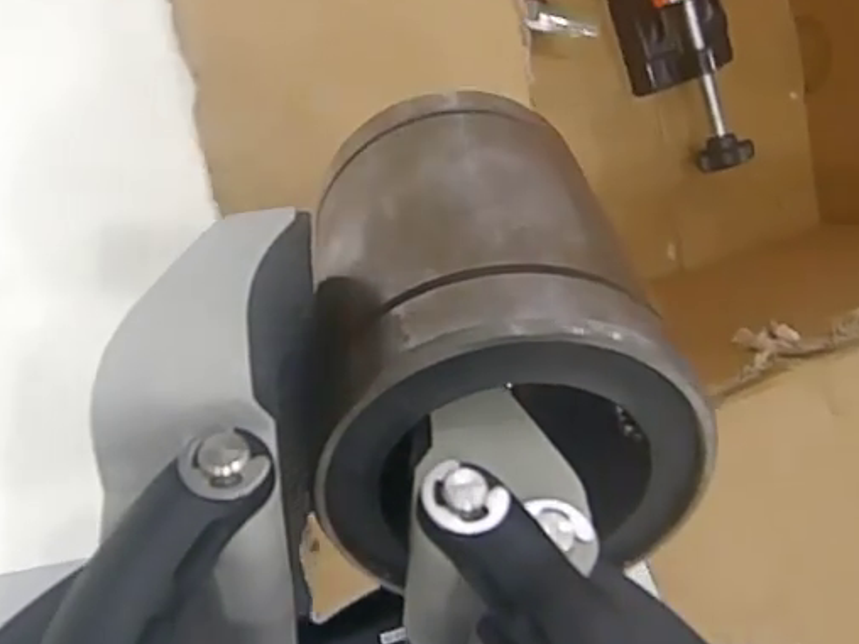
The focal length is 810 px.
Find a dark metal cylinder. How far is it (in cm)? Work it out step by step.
Pixel: (469, 261)
Edges: (318, 349), (655, 315)
Size in the image = √((655 - 318)² + (349 - 315)²) = 339 px
Physical size ≈ 4.5 cm
Distance from the camera = focal length · physical size / size in the image = 810 · 4.5 / 339 = 10.8 cm
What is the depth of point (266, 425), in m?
0.096
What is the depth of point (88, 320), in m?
0.375
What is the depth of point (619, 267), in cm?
11.5
